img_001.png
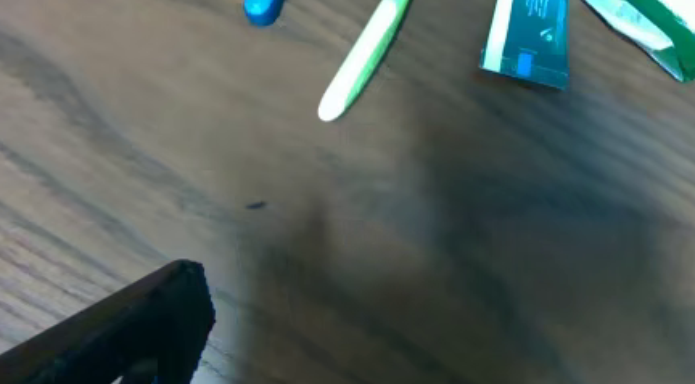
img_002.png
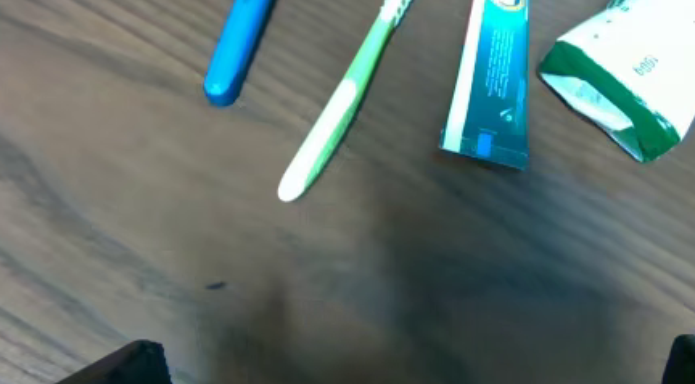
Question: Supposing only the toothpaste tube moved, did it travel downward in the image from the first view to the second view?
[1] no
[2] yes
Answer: 2

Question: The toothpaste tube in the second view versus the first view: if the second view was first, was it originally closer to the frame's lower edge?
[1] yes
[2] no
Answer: 1

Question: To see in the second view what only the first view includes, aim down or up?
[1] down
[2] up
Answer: 1

